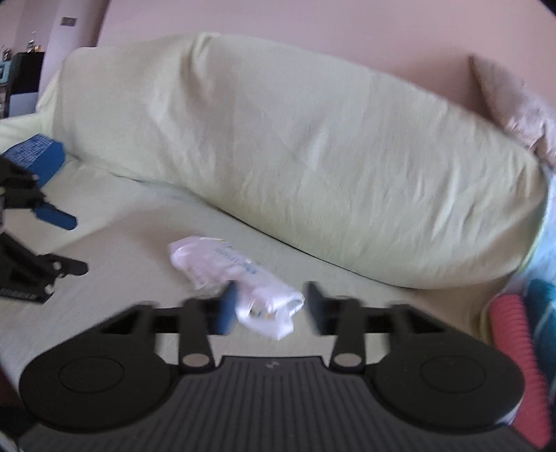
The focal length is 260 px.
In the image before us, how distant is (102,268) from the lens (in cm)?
37.4

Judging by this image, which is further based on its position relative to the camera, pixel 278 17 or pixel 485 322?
pixel 278 17

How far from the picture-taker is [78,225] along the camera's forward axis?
1.457ft

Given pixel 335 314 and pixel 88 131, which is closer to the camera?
pixel 335 314

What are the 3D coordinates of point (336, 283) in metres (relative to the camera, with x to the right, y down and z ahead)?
(0.127, 0.108, 0.498)

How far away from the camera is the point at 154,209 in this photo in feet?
1.898

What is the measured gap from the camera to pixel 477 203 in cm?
43.7

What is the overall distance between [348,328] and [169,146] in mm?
657

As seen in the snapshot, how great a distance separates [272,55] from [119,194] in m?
0.505

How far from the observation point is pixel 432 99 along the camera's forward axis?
1.419 ft

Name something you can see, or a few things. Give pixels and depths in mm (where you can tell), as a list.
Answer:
- covered sofa [295, 167]: 535 mm
- crumpled white plastic shopping bag [253, 284]

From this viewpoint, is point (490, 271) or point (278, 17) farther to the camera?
point (278, 17)

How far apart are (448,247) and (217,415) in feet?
1.955

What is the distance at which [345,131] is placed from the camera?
488mm

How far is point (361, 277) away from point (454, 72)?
72.1cm

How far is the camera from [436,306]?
1.605 ft

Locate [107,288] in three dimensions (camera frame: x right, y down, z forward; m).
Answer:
(-0.259, 0.095, 0.345)

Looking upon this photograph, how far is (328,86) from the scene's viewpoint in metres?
0.478
